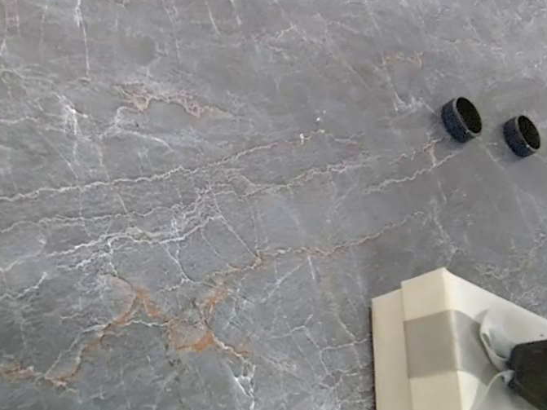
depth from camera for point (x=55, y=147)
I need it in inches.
6.5in
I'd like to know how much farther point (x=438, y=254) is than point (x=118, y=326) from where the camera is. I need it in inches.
4.6in
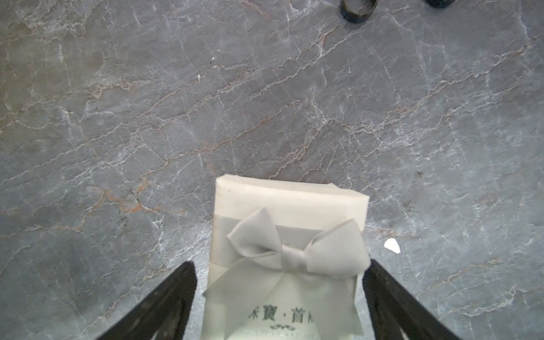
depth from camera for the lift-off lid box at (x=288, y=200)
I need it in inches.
3.4in
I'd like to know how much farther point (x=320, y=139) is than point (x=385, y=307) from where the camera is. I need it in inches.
2.3in
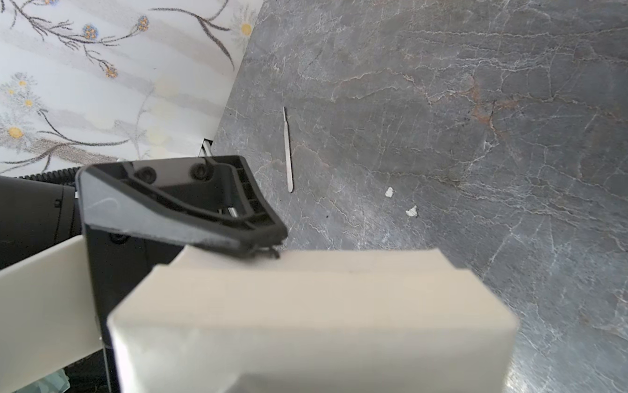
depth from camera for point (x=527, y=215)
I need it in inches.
8.0in
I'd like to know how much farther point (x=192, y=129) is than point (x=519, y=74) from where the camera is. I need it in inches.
16.6in
